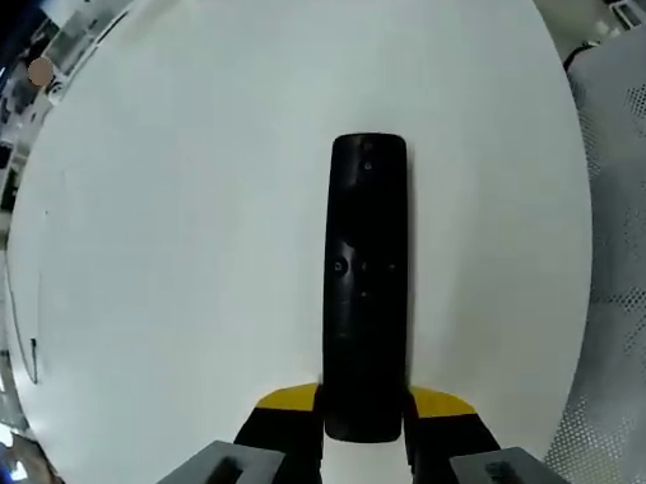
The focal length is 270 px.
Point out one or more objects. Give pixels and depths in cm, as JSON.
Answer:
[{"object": "black remote control", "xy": [365, 282], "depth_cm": 10.4}, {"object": "white tabletop", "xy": [177, 205], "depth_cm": 16.0}]

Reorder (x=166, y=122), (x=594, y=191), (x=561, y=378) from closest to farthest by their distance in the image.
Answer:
(x=561, y=378)
(x=594, y=191)
(x=166, y=122)

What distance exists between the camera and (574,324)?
0.096 metres

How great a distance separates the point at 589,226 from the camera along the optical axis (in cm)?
10.2

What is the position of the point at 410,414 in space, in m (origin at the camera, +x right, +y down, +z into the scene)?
(0.028, 0.060, 0.076)

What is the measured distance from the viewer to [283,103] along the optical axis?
0.156 metres

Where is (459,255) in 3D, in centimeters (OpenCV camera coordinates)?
(6.6, 0.6, 11.9)

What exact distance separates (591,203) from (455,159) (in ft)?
0.328

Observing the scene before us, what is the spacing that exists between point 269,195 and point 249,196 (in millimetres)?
13

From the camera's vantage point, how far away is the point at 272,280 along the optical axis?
0.136m

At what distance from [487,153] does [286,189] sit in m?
0.114

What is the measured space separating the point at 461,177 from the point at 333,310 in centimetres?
9.4

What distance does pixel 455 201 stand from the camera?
12.3 centimetres

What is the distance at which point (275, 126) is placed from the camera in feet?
0.503

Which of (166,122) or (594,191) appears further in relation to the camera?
(166,122)

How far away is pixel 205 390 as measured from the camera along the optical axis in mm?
135

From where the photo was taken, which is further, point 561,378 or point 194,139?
point 194,139

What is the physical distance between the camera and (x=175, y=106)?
0.182 m
